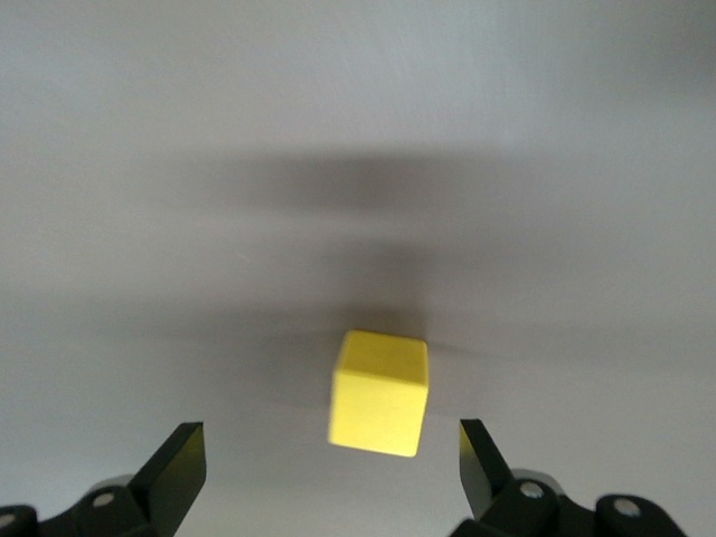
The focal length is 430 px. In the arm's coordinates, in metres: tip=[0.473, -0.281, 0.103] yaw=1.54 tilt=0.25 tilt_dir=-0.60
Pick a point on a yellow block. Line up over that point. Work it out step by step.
Yellow block: at (379, 392)
Spot straight below the gripper: (366, 309)
Gap right in the image ≈ 0.013 m
Gap up in the image ≈ -0.026 m
Image right, in the arm's axes = (cos(yaw), sin(yaw)) = (cos(1.54), sin(1.54)) = (0.031, 1.000)
Image up, in the arm's axes = (-sin(yaw), cos(yaw)) = (-1.000, 0.031)
Move = gap right × image right + gap up × image up = 0.013 × (0.031, 1.000) + (-0.026) × (-1.000, 0.031) = (0.026, 0.012) m
Target = tip + move = (0.473, -0.281) + (0.026, 0.012) = (0.499, -0.269) m
Distance to move = √(0.026² + 0.012²) = 0.029 m
Lined up already (within 0.02 m)? 0.029 ≥ 0.02, so no
